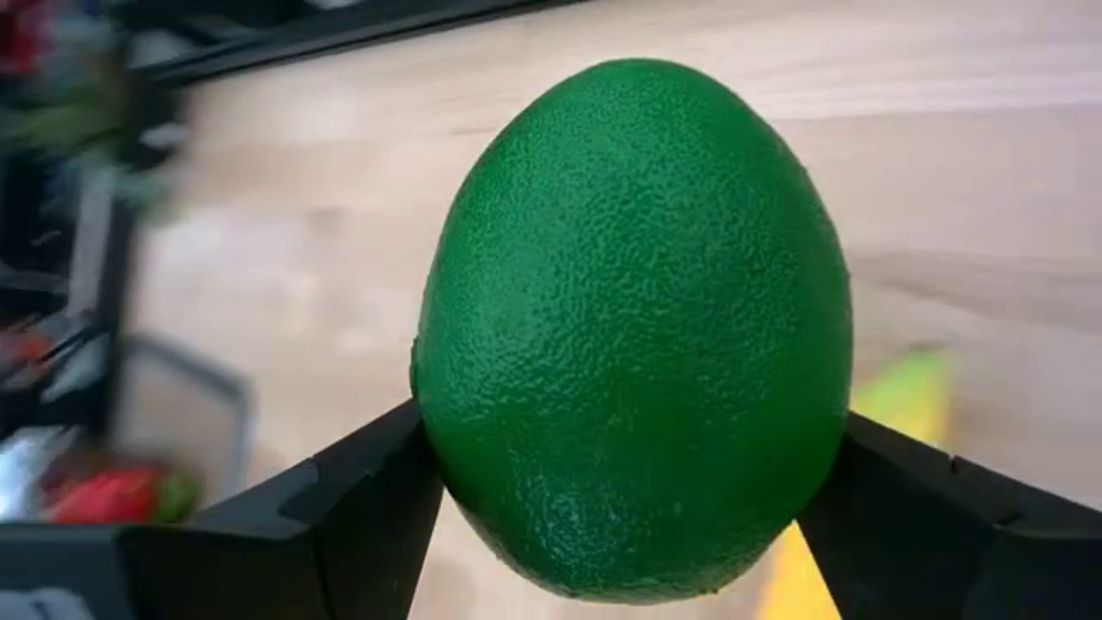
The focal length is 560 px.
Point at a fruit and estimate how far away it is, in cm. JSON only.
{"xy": [629, 369], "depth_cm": 6.6}
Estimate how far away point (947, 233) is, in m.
0.180
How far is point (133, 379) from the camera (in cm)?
58.6
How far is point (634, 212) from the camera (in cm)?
6.6
